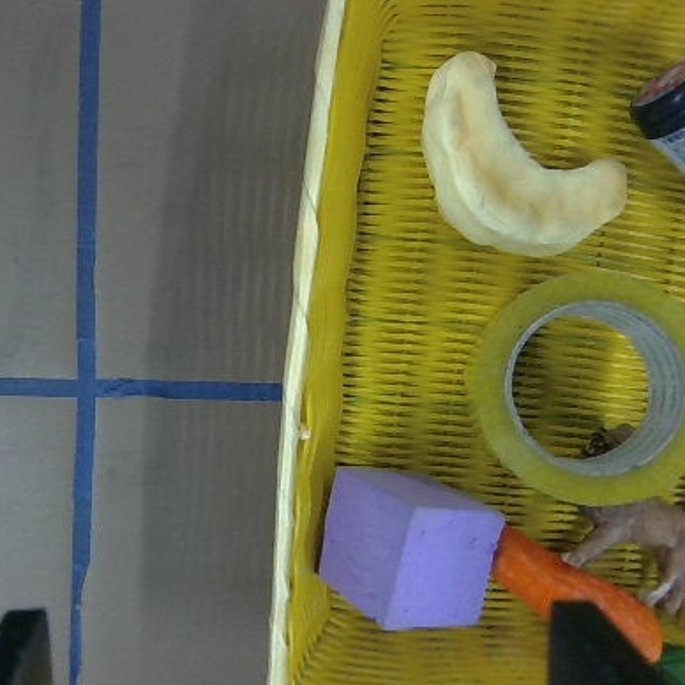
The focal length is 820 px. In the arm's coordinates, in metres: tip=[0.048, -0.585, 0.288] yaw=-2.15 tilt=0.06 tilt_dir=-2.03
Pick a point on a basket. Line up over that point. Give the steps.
Basket: at (579, 9)
Going straight down, the gripper lands at: (226, 386)
Gap right in the picture ~ 0.180 m
Gap up in the picture ~ 0.189 m
Picture right, in the arm's axes = (cos(yaw), sin(yaw)) = (cos(-2.15), sin(-2.15)) = (-0.547, -0.837)
Picture up, in the arm's axes = (-sin(yaw), cos(yaw)) = (0.837, -0.547)
Move = gap right * picture right + gap up * picture up = 0.180 * (-0.547, -0.837) + 0.189 * (0.837, -0.547) = (0.060, -0.254) m
Goal = tip + move = (0.048, -0.585) + (0.060, -0.254) = (0.108, -0.839) m
Length of the move = sqrt(0.060**2 + (-0.254)**2) = 0.261 m
Lined up to begin with (within 0.02 m)? 0.261 >= 0.02, so no
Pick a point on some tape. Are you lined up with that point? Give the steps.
Tape: at (662, 331)
Going straight down, the gripper lands at: (226, 386)
Gap right in the picture ~ 0.200 m
Gap up in the picture ~ 0.032 m
Picture right, in the arm's axes = (cos(yaw), sin(yaw)) = (cos(-2.15), sin(-2.15)) = (-0.547, -0.837)
Picture up, in the arm's axes = (-sin(yaw), cos(yaw)) = (0.837, -0.547)
Move = gap right * picture right + gap up * picture up = 0.200 * (-0.547, -0.837) + 0.032 * (0.837, -0.547) = (-0.083, -0.185) m
Goal = tip + move = (0.048, -0.585) + (-0.083, -0.185) = (-0.035, -0.770) m
Length of the move = sqrt((-0.083)**2 + (-0.185)**2) = 0.203 m
Lined up (within 0.02 m)? 0.203 >= 0.02, so no
